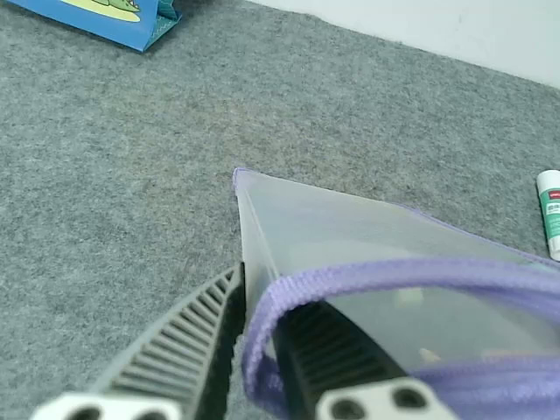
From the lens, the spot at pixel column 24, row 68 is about 0.362 meters away.
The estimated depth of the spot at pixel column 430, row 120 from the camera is 0.388 meters.
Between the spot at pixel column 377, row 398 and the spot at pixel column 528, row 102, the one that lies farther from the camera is the spot at pixel column 528, row 102.
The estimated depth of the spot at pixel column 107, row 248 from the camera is 0.274 meters.
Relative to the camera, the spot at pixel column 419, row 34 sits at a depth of 0.447 meters.
